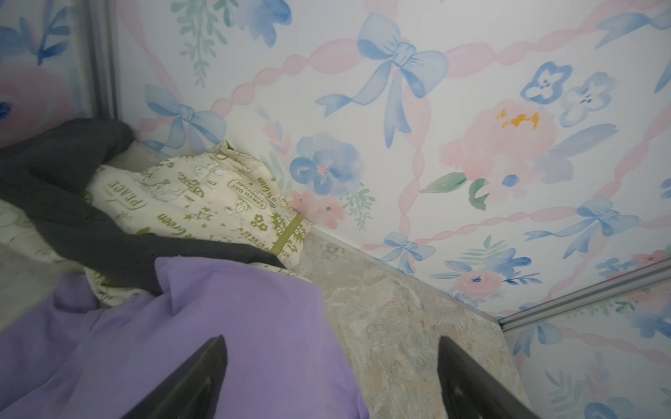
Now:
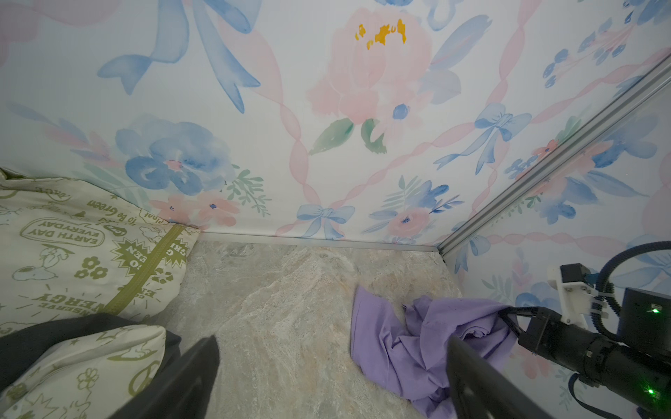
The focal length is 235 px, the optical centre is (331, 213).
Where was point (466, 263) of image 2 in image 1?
[528, 348]
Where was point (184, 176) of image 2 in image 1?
[323, 180]
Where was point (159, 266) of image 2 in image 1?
[290, 239]
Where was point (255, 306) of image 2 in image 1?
[341, 299]
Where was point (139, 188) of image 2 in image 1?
[290, 179]
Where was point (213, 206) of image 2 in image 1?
[328, 209]
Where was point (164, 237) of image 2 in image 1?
[294, 219]
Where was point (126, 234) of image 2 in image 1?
[275, 208]
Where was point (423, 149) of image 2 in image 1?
[518, 218]
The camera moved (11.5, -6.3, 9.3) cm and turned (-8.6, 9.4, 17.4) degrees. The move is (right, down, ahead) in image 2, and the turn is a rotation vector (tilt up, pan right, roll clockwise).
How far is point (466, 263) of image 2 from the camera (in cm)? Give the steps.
In image 1: (528, 348)
Lens distortion: small, but non-square pixels can throw off triangulation
Estimated depth ≈ 77.9 cm
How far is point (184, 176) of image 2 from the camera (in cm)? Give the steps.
In image 1: (323, 180)
Lens distortion: small
With the camera's turn undone = (323, 180) rotated by (8.6, -9.4, -17.4) degrees = (268, 152)
Parallax in x = 268 - 184 = 84 px
Pixels from centre = 268 - 331 = -63 px
Depth = (focal length × move right - pixels from centre × move ahead) / parallax = (235 × 11.5 - (-63) × 9.3) / 84 = (2702.5 - (-585.9)) / 84 = 3288.4 / 84 = 39.1 cm
